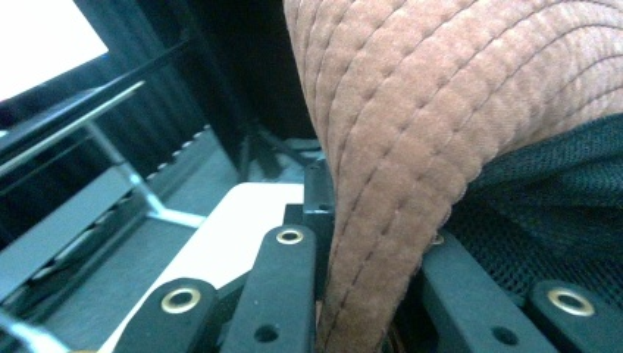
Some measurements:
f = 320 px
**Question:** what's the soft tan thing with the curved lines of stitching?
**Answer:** it looks like the stitched brim of a fabric hat.

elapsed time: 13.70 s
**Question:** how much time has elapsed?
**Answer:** 13.70 s

**Question:** What's the camera depth reading for the stitched brim located at x=382, y=193? [feet] Digits only.
**Answer:** 0.2

**Question:** What's the z-distance of pixel x=213, y=264 from the camera? [feet] Digits only.
**Answer:** 1.7

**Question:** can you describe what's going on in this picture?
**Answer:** a gripper with dark fingers is right up against a piece of tan fabric with rows of stitching, and there's dark mesh material next to it. behind that there's a white surface, some metal framing and a dark curtain-like backdrop. a bright white panel shows in the top left corner.

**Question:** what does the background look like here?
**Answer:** it's a dim indoor space with dark drapes and metal framing.

**Question:** If you measured from the camera, would pixel x=109, y=90 or pixel x=253, y=115 be closer?
**Answer:** pixel x=109, y=90

